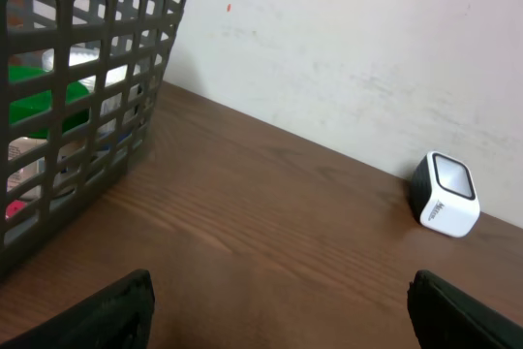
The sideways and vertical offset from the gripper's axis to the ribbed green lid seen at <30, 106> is 16.5 cm to the left and 2.3 cm up.
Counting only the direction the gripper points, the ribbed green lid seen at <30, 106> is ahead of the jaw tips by 13.3 cm.
